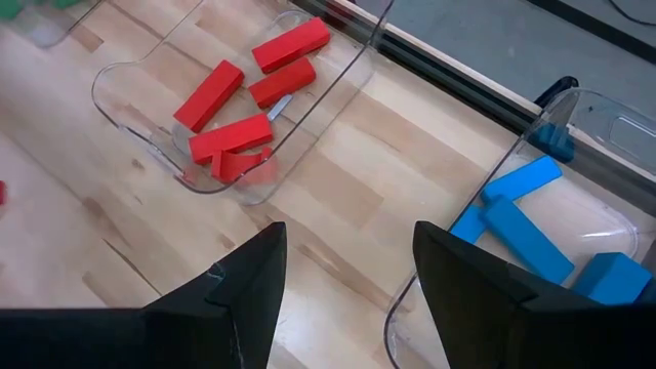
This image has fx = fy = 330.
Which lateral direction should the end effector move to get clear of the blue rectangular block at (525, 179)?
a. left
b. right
a
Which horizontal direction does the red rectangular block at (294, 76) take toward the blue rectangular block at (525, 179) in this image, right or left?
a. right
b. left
a
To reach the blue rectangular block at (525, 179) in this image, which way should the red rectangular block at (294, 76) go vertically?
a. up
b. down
b
